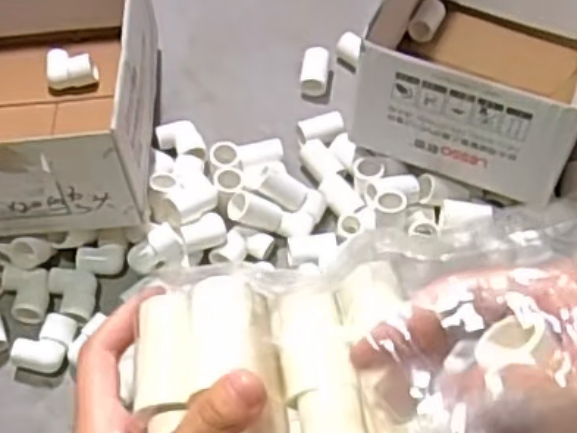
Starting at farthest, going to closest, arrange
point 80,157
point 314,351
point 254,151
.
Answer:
point 254,151, point 80,157, point 314,351

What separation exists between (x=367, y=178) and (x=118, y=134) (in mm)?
279

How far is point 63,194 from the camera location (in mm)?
757

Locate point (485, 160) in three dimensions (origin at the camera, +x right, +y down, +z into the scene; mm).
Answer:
(192, -54, 825)

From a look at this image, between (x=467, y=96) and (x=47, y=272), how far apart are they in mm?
436

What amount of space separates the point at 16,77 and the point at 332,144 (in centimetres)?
36.8

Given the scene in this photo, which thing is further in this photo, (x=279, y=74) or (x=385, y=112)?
(x=279, y=74)

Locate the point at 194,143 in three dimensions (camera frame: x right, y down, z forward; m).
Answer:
(-0.102, -0.079, 0.908)

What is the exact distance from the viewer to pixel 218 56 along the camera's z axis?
3.324 ft

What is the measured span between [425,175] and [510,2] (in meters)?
0.299

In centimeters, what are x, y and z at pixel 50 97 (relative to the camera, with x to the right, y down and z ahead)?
(-26.5, -13.2, 93.6)

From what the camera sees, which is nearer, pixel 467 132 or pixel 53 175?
pixel 53 175

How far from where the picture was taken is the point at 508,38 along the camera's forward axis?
1034 mm

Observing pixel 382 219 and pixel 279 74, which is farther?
pixel 279 74

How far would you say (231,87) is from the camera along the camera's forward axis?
0.989 meters

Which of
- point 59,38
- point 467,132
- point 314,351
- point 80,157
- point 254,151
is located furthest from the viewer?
point 59,38

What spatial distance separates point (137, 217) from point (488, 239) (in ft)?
1.138

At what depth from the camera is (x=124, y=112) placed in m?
0.752

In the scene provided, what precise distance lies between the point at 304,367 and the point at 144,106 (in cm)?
52.8

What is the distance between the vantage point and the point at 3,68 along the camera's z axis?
0.968 metres

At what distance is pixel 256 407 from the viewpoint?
0.293 metres

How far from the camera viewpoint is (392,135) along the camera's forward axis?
2.799ft

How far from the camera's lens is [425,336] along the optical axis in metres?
0.290
